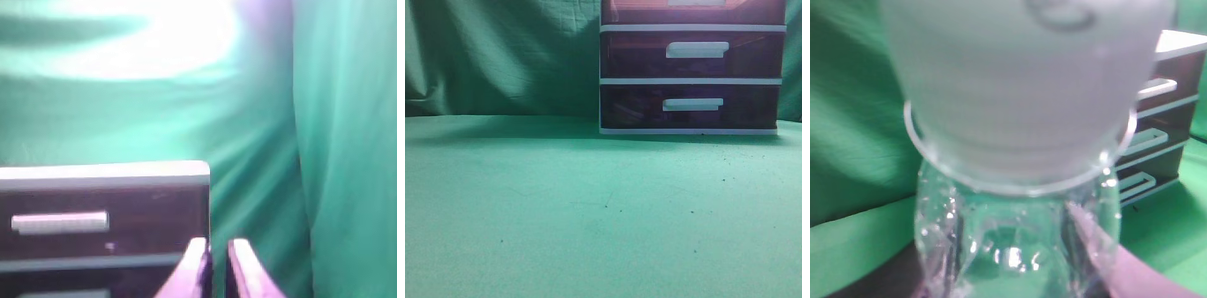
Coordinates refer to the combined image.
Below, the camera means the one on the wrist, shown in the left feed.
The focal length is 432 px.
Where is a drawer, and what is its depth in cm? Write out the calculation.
Location: (59, 225)
Edge pixels: (70, 189), (72, 257)
Apparent span = sqrt((72 - 70)^2 + (257 - 189)^2) = 68 px
Physical span ≈ 7.5 cm
Depth = focal length * physical span / apparent span = 432 * 7.5 / 68 = 47.6 cm
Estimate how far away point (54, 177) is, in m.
0.483
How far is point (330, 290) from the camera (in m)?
0.609
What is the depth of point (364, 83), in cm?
48.4
